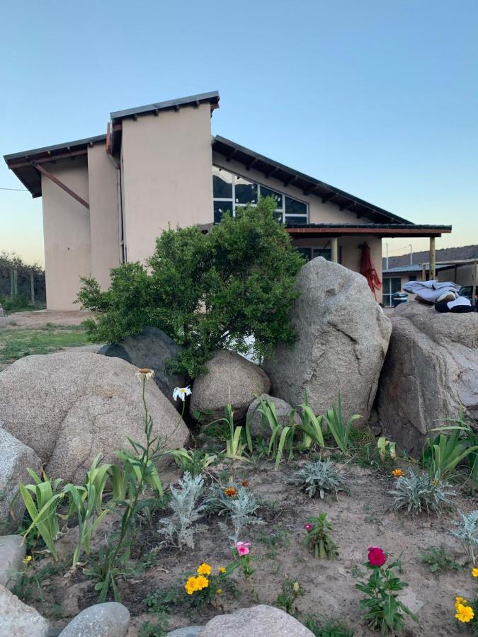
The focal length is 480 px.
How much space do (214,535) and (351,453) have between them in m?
1.47

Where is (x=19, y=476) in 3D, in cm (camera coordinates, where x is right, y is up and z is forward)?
(-126, -91, 276)

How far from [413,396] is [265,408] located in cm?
141

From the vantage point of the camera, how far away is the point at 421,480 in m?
2.91

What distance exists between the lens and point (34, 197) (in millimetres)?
19156

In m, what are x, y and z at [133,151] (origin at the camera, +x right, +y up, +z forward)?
(-3.19, 5.04, 14.59)

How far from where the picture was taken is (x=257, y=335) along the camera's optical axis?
4512 mm

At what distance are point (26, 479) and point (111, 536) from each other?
66 cm

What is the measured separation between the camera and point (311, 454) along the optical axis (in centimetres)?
368

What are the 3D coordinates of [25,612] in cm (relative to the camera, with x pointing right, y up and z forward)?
(-86, -118, 194)

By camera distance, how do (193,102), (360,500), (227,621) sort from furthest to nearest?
(193,102) → (360,500) → (227,621)

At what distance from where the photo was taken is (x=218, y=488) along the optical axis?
3.00 metres

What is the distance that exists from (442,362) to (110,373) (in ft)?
8.98

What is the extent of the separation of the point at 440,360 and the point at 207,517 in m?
2.40

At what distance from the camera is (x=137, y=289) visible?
459cm

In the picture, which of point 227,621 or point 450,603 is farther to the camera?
point 450,603

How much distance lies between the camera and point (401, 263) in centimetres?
4572

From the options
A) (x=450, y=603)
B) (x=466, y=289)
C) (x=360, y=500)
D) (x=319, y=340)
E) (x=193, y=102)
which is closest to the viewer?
(x=450, y=603)

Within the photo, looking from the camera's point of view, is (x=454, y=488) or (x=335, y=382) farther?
(x=335, y=382)

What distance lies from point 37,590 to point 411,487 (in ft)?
6.77

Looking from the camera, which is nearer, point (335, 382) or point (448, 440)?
point (448, 440)

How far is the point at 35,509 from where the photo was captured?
246 centimetres

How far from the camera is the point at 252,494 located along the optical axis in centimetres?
301
